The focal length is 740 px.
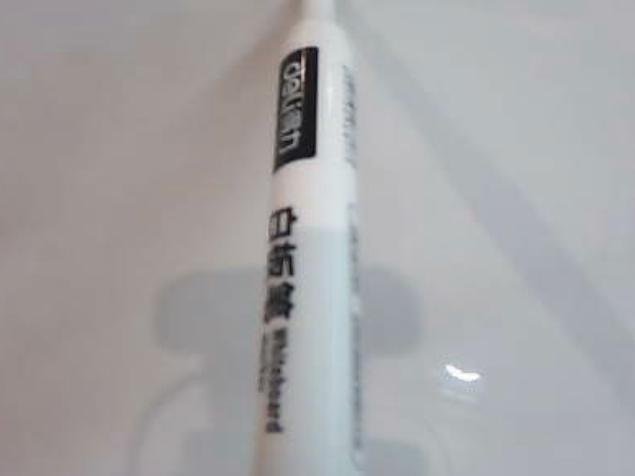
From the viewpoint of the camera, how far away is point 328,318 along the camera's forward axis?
0.11 m

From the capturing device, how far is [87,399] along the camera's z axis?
0.31 m

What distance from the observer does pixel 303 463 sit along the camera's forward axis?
96 mm

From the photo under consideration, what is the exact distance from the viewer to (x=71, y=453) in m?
0.35

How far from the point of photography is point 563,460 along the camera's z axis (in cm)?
24.0

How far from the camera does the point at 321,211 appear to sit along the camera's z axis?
0.12m

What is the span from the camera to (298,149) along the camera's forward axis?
0.13m

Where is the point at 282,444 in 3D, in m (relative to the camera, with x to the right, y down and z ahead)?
(-0.005, 0.027, 0.098)

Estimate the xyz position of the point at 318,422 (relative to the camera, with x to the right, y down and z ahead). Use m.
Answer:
(0.000, 0.025, 0.099)

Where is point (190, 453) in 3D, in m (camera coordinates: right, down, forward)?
(-0.052, 0.090, 0.315)

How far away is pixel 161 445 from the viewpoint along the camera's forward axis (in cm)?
31.7

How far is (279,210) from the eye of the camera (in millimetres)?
125
